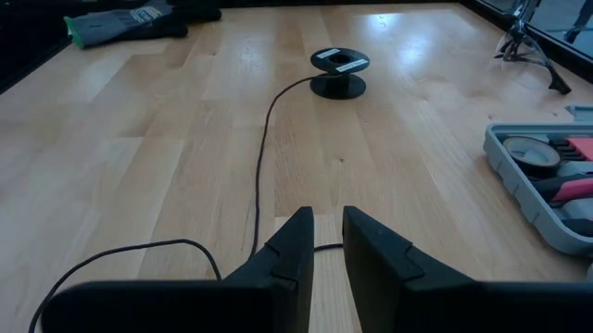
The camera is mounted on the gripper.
the small black spool at pixel (340, 61) lateral side relative to the gripper - right
Camera frame vertical offset sign from the gripper's centerline for the small black spool at pixel (340, 61) - up
end effector to the small black spool at pixel (340, 61) axial - 10.9 in
